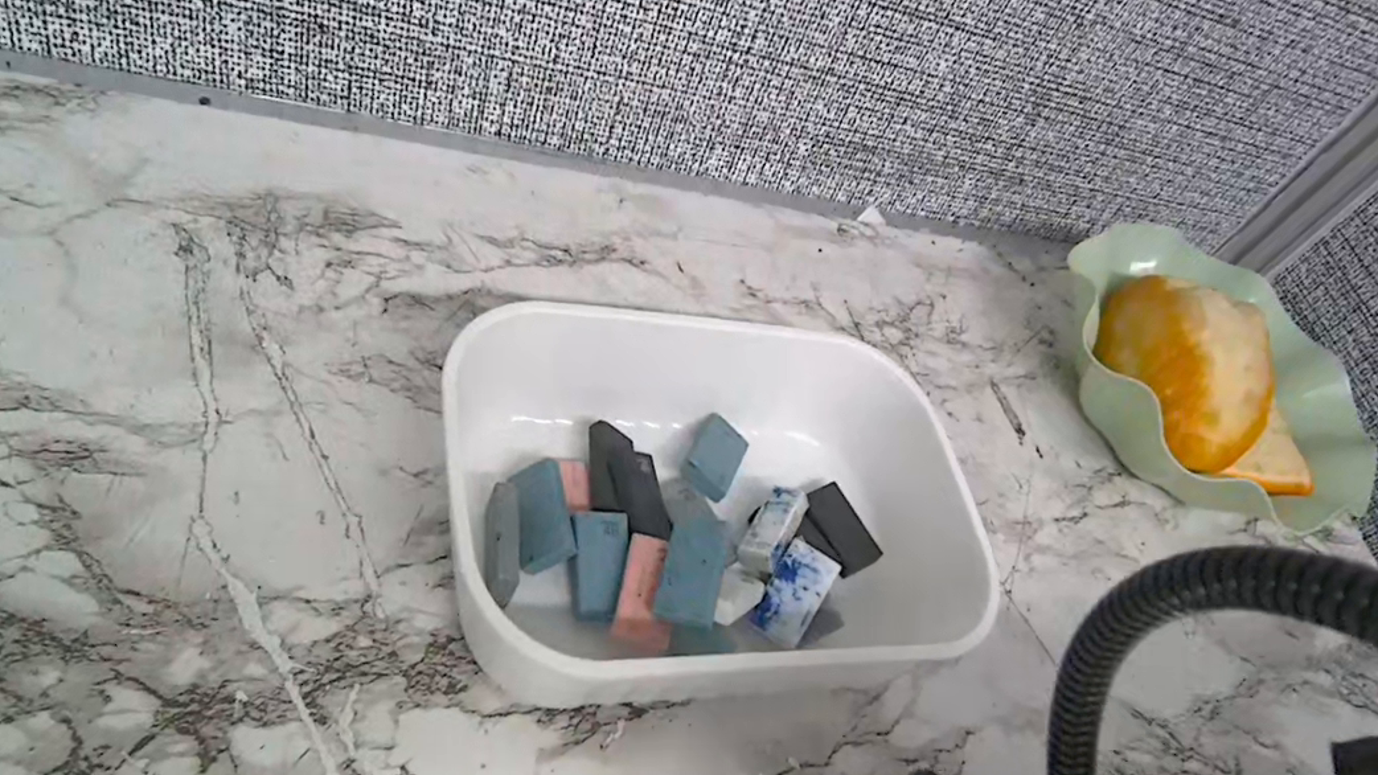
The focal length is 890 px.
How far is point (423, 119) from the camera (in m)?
0.53
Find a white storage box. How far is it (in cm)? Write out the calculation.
Pixel: (550, 365)
Edge pixels: (451, 511), (961, 475)
Apparent span = √((961 − 451)² + (511 − 475)²) = 511 px
True span ≈ 23.8 cm
Distance = focal length × true span ÷ apparent span = 890 × 23.8 ÷ 511 = 41.5 cm
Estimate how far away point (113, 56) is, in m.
0.47
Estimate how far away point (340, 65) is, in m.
0.49
